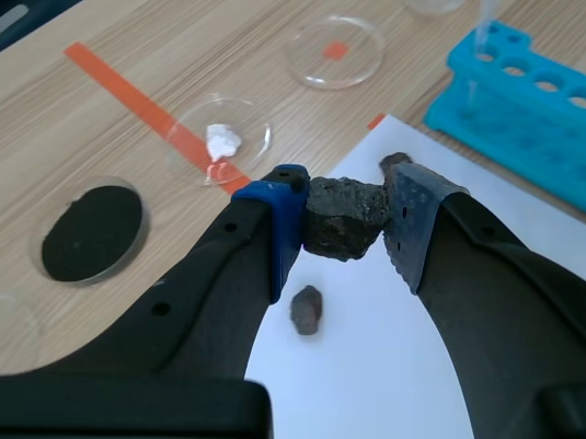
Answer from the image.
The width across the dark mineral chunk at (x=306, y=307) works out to 19 mm.
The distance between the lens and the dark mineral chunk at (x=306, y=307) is 257 mm.
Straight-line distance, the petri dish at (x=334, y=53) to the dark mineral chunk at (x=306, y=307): 243 mm.
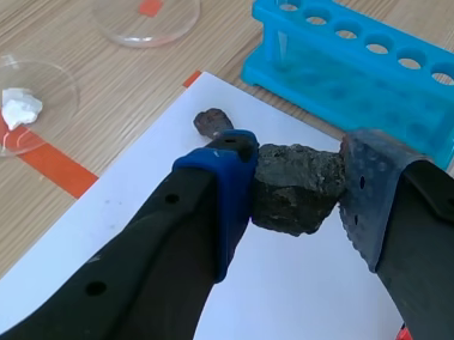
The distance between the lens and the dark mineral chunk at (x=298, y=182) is 137 mm.
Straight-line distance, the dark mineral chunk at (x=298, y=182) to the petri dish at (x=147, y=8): 318 mm.
